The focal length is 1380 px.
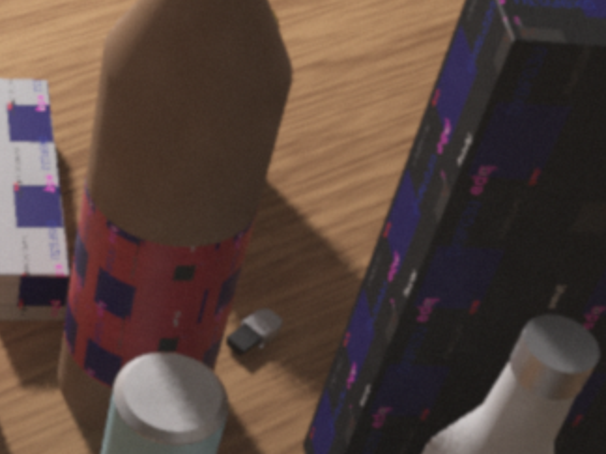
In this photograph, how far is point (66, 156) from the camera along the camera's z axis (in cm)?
91.5

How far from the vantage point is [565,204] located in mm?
594

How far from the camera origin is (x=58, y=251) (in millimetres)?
794

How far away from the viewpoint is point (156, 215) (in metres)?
0.641

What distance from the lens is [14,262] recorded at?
780mm

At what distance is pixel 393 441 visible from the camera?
2.296 feet
